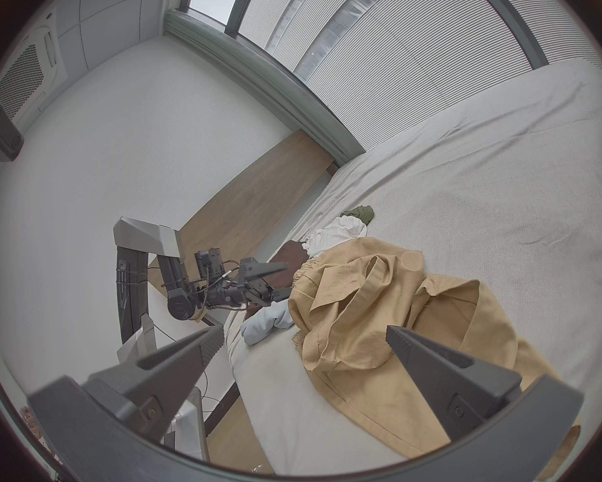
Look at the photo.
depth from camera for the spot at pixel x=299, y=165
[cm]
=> Maybe 120.2 cm.
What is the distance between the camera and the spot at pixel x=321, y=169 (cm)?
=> 127.9 cm from the camera.
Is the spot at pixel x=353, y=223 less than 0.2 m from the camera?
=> no
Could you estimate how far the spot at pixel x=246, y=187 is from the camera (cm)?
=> Close to 101.6 cm.
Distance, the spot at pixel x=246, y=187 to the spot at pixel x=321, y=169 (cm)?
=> About 60.2 cm apart.
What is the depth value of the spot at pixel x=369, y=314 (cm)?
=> Estimated at 20.5 cm.
